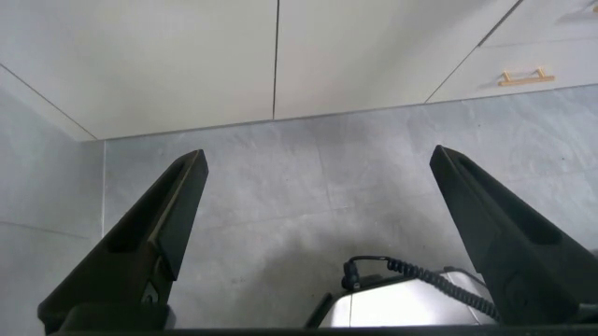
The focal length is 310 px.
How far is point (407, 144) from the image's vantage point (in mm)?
860

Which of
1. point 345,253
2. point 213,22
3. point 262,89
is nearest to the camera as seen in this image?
point 213,22

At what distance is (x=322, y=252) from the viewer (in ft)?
2.436

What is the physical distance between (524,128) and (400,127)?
17.18 inches

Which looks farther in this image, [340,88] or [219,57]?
[340,88]

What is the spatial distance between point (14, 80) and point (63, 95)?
0.062m

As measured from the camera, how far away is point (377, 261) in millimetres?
739

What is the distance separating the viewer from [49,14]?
0.363m

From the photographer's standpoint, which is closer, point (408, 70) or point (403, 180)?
point (408, 70)

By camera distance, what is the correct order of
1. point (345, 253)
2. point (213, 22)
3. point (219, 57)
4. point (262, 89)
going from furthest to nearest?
point (345, 253), point (262, 89), point (219, 57), point (213, 22)

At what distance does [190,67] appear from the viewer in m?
0.496

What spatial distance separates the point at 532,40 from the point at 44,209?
3.256ft

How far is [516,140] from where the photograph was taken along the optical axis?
0.923 meters

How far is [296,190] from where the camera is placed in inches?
30.85

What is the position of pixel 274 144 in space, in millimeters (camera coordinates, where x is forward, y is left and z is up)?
(813, 56, 81)

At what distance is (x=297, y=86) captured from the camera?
0.607m

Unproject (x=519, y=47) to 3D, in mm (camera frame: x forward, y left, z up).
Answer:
(612, -474, 267)

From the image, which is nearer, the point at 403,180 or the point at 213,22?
the point at 213,22

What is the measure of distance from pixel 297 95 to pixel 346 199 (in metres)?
0.307

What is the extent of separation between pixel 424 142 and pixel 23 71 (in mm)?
895

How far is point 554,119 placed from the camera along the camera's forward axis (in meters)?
0.967

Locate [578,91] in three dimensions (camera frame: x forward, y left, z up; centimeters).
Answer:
(101.7, -99.7, 28.9)

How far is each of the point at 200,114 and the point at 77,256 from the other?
382 mm
